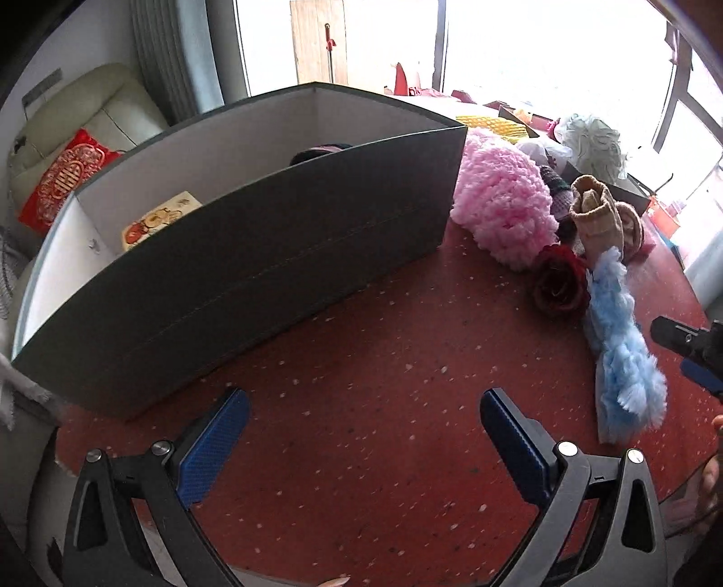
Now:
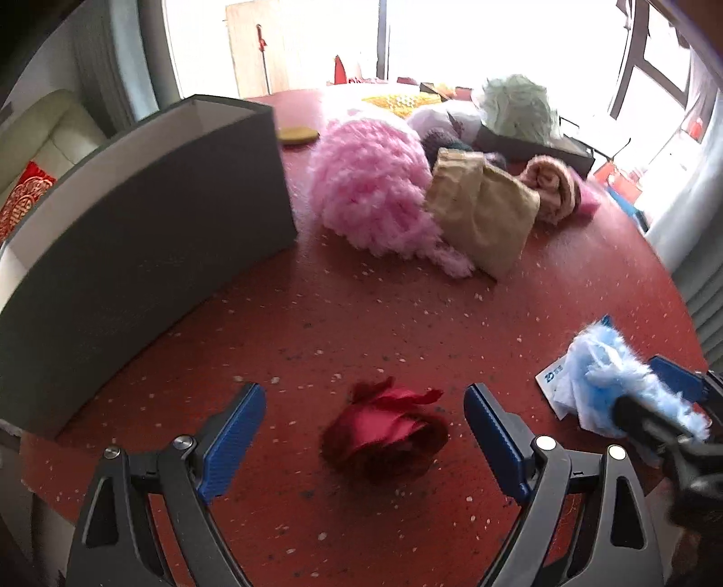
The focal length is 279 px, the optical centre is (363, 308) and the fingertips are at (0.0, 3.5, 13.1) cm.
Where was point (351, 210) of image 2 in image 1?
[508, 232]
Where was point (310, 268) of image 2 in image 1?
[460, 273]
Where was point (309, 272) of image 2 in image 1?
[459, 277]
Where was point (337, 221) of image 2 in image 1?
[492, 238]
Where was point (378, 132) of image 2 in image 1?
[522, 165]
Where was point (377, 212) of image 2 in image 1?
[528, 237]
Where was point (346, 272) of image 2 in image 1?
[491, 281]
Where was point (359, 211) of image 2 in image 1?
[515, 234]
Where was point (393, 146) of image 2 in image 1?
[535, 181]
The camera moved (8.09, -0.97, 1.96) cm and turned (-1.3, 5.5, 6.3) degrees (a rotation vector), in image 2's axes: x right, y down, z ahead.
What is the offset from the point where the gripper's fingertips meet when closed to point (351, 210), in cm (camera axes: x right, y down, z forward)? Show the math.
Same point in image 1: (508, 232)
Lens distortion: too large to triangulate
Depth by eye: about 15.3 cm
Right of the camera: about -0.7 cm
Down from the camera: about -5.6 cm
From the fingertips = (right, down, depth) - fingertips = (-0.7, -5.6, 15.3) - (0.0, 3.5, 13.1) = (-0.7, -9.1, 2.2) cm
Would closing now pinch that exact spot? no
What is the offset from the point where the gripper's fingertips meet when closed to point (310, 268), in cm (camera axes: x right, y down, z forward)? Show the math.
Same point in image 1: (460, 273)
Lens distortion: small
Without the rotation = (460, 273) rotated by (1.3, -5.5, -6.3) degrees = (427, 259)
Disparity in x = 427 - 310 = 117 px
Pixels from centre = 427 - 363 = 64 px
Depth = (focal length * move right - pixels from centre * move ahead) / disparity = (279 * 8.09 - 64 * 1.96) / 117 = (2257.11 - 125.44) / 117 = 2131.67 / 117 = 18.2 cm
Right of the camera = (x - centre x) * depth / focal length = (310 - 363) * 18.2 / 279 = -3.5 cm
Down from the camera = (y - centre y) * depth / focal length = (268 - 308) * 18.2 / 279 = -2.6 cm
From the fingertips = (right, down, depth) - fingertips = (-3.5, -2.6, 18.2) - (0.0, 3.5, 13.1) = (-3.5, -6.1, 5.1) cm
Would closing now pinch that exact spot? no
